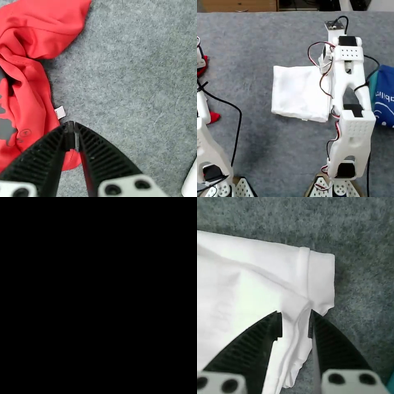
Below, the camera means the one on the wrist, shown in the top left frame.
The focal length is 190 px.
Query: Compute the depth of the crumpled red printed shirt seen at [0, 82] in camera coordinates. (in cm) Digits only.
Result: 17.1
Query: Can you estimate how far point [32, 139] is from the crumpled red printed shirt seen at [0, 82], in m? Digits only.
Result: 0.066
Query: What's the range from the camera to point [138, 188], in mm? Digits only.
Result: 77
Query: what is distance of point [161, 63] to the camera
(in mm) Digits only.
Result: 227
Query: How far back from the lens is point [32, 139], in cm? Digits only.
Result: 19.1
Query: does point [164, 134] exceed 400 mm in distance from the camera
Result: no
